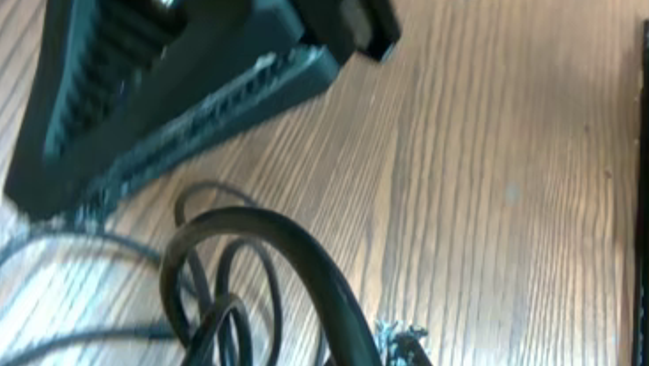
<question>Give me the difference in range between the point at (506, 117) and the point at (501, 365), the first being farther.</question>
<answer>Around 75 mm.</answer>
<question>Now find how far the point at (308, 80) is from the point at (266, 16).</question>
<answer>Around 29 mm.</answer>
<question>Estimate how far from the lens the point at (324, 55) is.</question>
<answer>Around 146 mm.</answer>
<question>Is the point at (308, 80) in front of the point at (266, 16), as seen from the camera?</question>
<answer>No.</answer>
